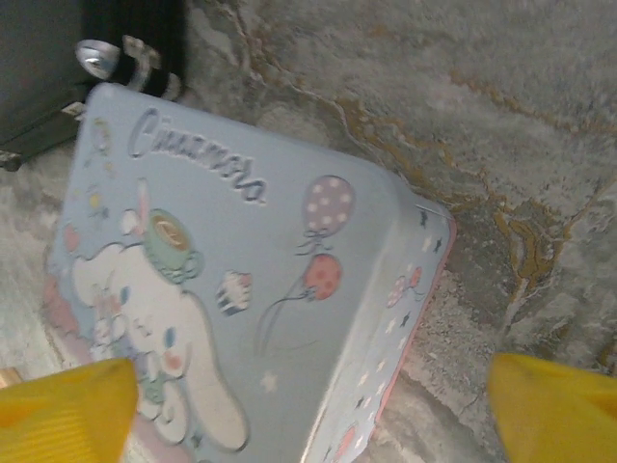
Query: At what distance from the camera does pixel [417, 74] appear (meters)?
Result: ~0.17m
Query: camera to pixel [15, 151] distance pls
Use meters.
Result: ~0.35m
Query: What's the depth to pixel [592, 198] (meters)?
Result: ~0.13m
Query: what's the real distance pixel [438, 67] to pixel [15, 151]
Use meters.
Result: ~0.38m
